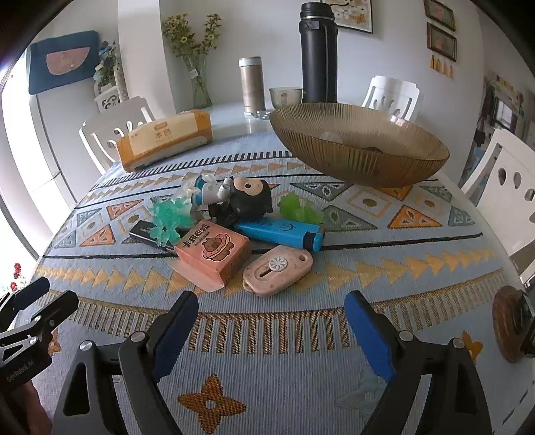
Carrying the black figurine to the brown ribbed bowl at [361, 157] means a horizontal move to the right in the frame.
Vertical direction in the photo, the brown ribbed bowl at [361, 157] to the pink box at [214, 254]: down.
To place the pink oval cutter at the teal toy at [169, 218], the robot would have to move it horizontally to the left in the image.
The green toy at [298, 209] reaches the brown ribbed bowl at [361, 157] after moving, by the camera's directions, 57 mm to the right, 47 mm up and 19 mm back.
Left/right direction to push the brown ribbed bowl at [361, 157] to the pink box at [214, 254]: left.
